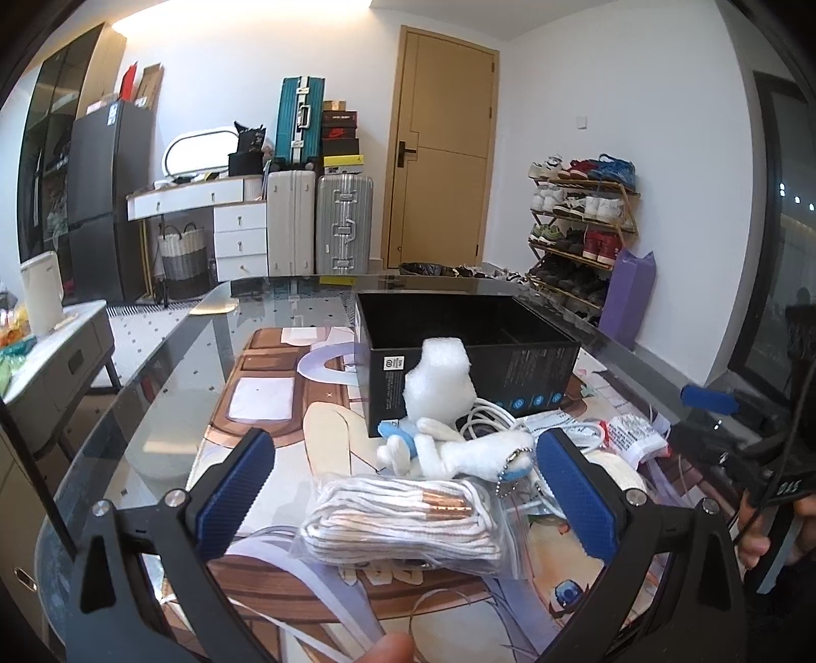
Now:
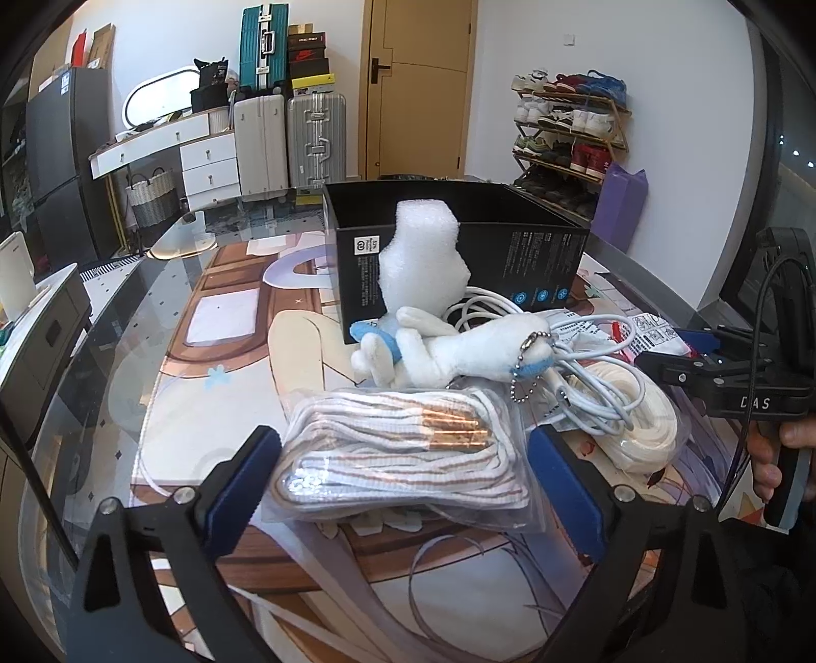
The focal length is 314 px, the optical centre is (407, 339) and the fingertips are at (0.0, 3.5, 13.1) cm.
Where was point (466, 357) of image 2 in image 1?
[466, 461]
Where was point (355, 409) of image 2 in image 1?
[373, 489]
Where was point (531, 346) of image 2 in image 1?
[515, 459]
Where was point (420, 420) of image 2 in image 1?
[421, 498]
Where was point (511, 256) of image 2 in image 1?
[511, 370]
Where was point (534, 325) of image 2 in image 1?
[520, 441]
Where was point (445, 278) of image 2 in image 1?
[457, 398]
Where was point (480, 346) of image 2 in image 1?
[477, 454]
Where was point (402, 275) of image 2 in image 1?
[423, 395]
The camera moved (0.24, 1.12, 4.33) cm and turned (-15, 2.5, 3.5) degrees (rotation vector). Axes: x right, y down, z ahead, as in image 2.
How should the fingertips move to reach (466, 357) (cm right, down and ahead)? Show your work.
In image 1: (466, 461)
Lens distortion: too large to triangulate
Depth by eye ≈ 12.2 cm
Right of the camera = (x - centre x) * depth / focal length = (466 - 407) * 12.2 / 314 = 2.3 cm
Down from the camera = (y - centre y) * depth / focal length = (357 - 339) * 12.2 / 314 = 0.7 cm
Offset = (right, down, depth) - fingertips = (2.3, 0.7, 12.2) - (0.0, 3.5, 13.1) = (2.3, -2.8, -0.9) cm
Between the fingers? no
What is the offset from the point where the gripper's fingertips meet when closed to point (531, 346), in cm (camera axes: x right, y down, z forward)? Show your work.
In image 1: (515, 459)
Lens distortion: too large to triangulate
Depth by eye ≈ 11.1 cm
Right of the camera ≈ 4.7 cm
Down from the camera ≈ 0.3 cm
Offset = (right, down, depth) - fingertips = (4.7, 0.3, 11.1) - (0.0, 3.5, 13.1) = (4.7, -3.2, -2.0) cm
Between the fingers? no
